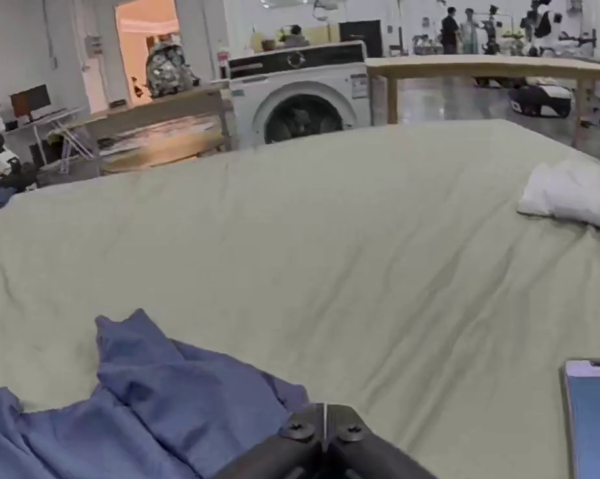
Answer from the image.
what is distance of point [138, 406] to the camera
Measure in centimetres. 28.4 centimetres
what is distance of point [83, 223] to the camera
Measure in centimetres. 75.3 centimetres
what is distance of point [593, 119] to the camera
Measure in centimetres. 322.7 centimetres
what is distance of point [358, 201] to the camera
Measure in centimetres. 62.9 centimetres
